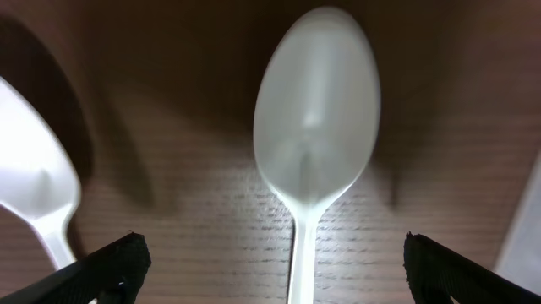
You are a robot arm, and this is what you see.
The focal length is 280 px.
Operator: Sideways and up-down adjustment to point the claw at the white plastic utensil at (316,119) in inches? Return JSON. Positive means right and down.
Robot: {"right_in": 0.5, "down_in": -1.8}
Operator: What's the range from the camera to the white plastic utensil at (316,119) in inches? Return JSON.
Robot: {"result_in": 3.2}
